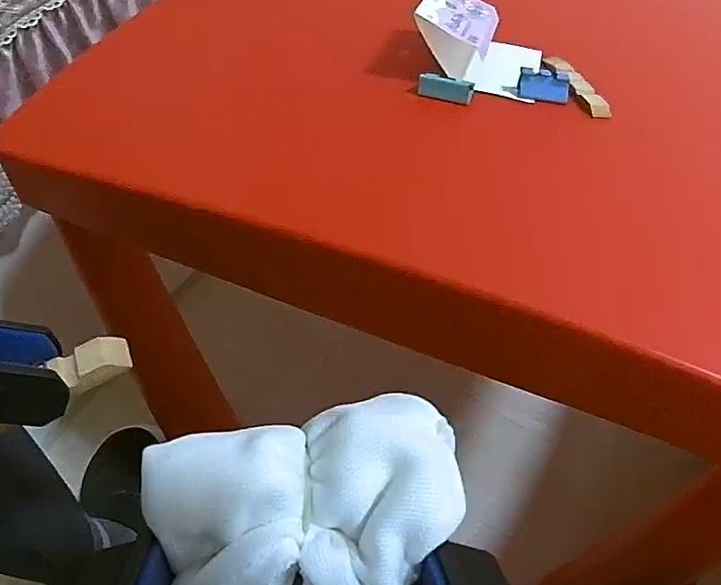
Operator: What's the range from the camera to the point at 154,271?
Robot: Roughly 41.1 centimetres.
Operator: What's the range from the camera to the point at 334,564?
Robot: Roughly 9.1 centimetres.
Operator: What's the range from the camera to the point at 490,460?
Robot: Roughly 62.9 centimetres.
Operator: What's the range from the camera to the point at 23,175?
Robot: Roughly 27.3 centimetres.
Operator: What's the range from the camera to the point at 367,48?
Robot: Roughly 30.0 centimetres.
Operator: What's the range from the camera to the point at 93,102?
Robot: Roughly 28.6 centimetres.
